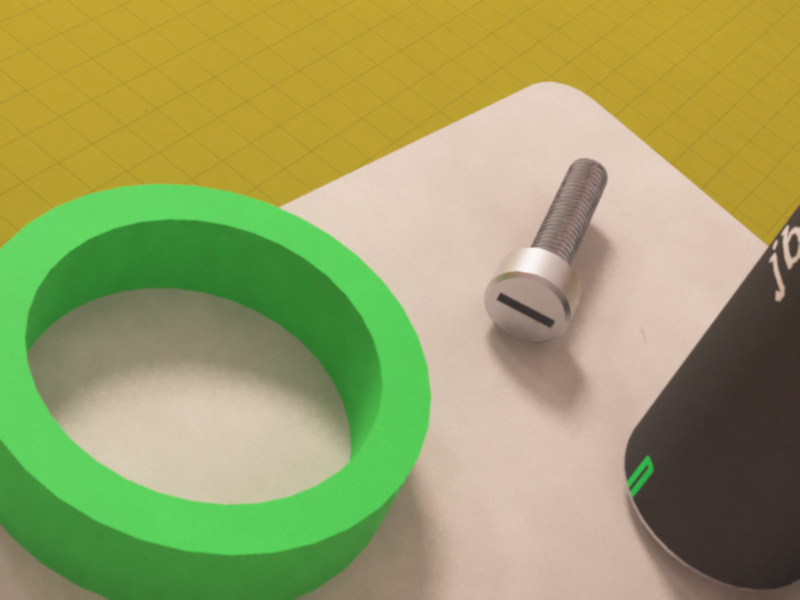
Query: I need to know: is pixel x=642, y=488 nearer the camera than pixel x=790, y=260 is?
Result: No.
Query: Find the real distance, not the image one, between pixel x=642, y=488 and the bolt seen at x=543, y=271. Give it in mm. Roughly is fine.
Result: About 59 mm.
Query: Determine whether the bolt seen at x=543, y=271 is located at a distance greater than 800 mm from the camera.
Result: No.
Query: Compute the depth of pixel x=351, y=505 in camera coordinates. Give it in mm. Roughly is fine.
Result: About 276 mm.
Query: Range to pixel x=532, y=547? Give it in mm. Roughly is fine.
Result: About 314 mm.
Query: camera to pixel x=353, y=257 longer than camera to pixel x=667, y=78?
Result: No.
Query: the depth at pixel x=670, y=365? Give it in mm. Roughly is fine.
Result: About 369 mm.
